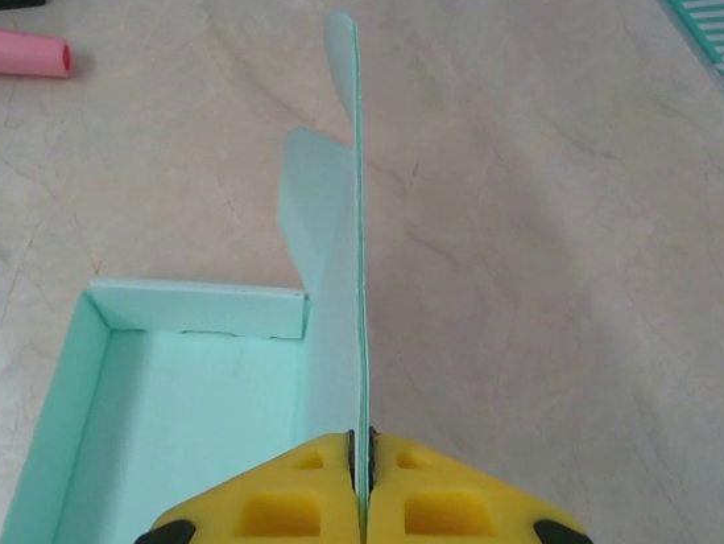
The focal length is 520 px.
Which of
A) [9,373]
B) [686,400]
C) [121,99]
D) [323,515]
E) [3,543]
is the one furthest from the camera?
[121,99]

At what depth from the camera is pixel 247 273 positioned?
28.5 centimetres

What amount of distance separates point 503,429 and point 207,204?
0.672 ft

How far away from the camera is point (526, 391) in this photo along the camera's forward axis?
280 mm

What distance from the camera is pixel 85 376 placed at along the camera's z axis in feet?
0.779

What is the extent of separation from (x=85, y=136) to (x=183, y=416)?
179mm

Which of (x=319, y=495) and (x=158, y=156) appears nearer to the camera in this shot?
(x=319, y=495)

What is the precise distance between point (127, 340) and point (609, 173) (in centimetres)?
31.2

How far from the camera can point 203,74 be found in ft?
1.092

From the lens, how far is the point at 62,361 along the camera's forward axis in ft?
0.727

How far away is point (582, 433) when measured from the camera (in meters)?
0.275

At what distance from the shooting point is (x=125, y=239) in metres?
0.283

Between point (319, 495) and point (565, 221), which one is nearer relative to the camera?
point (319, 495)

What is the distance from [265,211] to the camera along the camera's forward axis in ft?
0.987

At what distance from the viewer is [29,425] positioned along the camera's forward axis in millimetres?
241

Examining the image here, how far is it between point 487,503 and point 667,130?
0.384 metres

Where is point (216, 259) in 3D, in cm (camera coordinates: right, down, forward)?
(-8.0, -0.7, 28.6)

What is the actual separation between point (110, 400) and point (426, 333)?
6.42 inches

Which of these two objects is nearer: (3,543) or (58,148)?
(3,543)

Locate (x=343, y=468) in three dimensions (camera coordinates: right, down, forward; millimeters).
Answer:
(-3, 29, 78)

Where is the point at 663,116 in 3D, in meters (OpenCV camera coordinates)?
(0.217, -0.111, 0.371)

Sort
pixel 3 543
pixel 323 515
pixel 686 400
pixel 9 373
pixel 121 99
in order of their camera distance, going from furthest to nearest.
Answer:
1. pixel 121 99
2. pixel 686 400
3. pixel 9 373
4. pixel 3 543
5. pixel 323 515

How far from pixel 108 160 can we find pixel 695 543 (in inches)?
14.86
